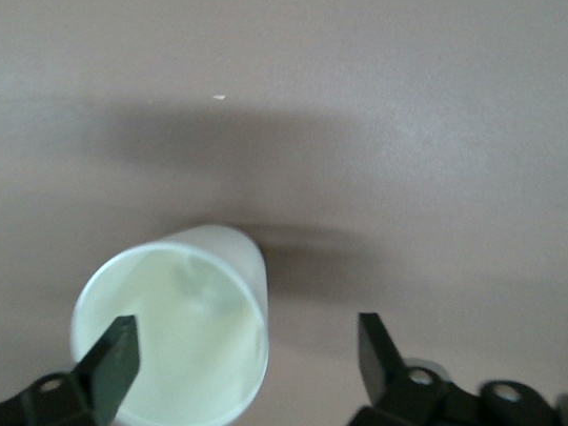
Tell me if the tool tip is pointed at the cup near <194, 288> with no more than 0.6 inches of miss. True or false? false
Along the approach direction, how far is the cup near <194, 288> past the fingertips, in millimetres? 69
